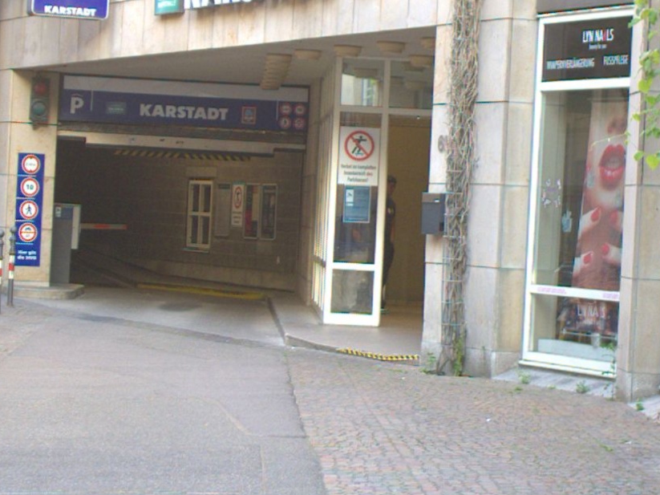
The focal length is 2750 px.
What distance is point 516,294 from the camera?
24949 millimetres

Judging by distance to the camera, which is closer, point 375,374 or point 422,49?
point 375,374

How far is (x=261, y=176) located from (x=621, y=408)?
75.6 ft

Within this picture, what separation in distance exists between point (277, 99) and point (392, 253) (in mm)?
5021

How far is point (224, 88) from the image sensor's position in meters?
39.4

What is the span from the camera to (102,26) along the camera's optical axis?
3629 centimetres

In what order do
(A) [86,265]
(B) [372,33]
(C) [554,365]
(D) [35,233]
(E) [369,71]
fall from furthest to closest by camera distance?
(A) [86,265] → (D) [35,233] → (E) [369,71] → (B) [372,33] → (C) [554,365]

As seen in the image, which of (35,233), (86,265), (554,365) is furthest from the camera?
(86,265)

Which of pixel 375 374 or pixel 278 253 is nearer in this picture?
pixel 375 374

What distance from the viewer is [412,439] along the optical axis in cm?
1834

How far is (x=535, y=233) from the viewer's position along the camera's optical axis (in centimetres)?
2491

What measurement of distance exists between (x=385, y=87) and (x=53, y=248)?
8981 millimetres

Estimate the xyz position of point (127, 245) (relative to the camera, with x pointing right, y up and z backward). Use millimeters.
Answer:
(-3727, 42, -50471)

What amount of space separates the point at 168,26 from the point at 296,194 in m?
9.44

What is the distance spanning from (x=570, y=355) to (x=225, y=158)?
16.5 m

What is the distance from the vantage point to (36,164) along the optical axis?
39111 mm

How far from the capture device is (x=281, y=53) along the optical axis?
32.3 metres

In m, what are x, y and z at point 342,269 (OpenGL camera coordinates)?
(0.17, -0.29, -35.82)

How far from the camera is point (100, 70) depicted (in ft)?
125

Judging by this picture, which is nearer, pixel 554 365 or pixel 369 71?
pixel 554 365

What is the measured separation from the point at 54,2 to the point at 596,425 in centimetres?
1604

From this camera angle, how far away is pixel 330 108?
129 ft

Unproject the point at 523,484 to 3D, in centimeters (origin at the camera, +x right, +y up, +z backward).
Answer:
(109, -132, -1550)
